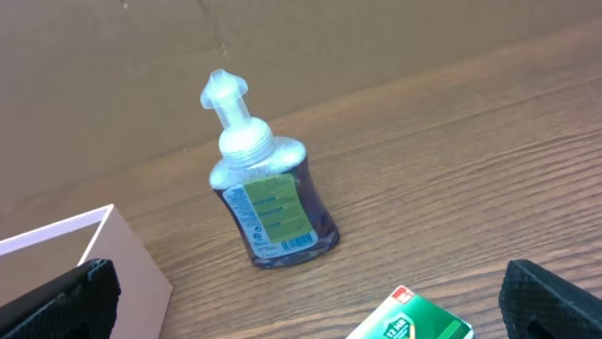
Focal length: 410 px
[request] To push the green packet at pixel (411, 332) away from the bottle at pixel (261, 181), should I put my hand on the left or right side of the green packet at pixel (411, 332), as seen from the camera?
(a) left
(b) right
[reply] (a)
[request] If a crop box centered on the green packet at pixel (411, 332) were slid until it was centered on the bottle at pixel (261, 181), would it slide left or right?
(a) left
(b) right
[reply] (a)
